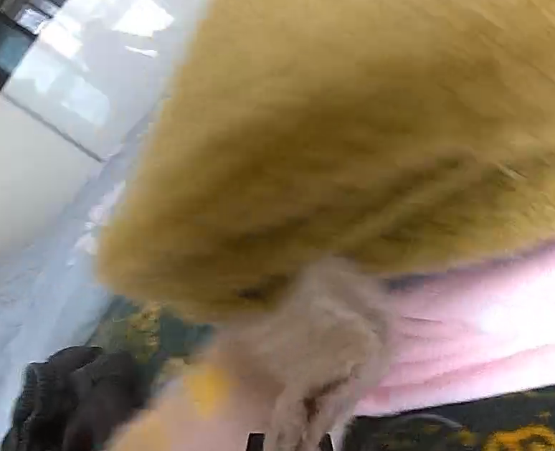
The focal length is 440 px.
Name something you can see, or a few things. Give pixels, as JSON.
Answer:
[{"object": "mustard sweater", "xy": [490, 110]}]

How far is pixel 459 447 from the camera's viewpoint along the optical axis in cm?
17.0

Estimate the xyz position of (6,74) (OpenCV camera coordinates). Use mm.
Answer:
(-1030, -641, 1422)

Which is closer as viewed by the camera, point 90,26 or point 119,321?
point 119,321

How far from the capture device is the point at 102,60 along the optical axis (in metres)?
1.538

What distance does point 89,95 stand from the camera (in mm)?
1565

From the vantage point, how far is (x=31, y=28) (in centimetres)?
139.9

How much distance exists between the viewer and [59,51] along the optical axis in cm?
146.8

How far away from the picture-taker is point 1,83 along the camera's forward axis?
142.6cm

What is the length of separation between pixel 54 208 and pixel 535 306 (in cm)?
180.8

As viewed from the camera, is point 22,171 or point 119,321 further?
point 22,171

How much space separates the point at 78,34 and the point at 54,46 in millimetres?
104

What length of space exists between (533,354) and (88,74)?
1733 mm

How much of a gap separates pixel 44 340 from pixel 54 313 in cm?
5.0

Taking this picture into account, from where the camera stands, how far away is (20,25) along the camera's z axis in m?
1.378

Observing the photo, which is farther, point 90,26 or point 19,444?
point 90,26

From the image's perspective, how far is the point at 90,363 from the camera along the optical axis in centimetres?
44.0

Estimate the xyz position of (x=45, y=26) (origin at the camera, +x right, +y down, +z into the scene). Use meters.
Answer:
(-0.866, -0.807, 1.416)
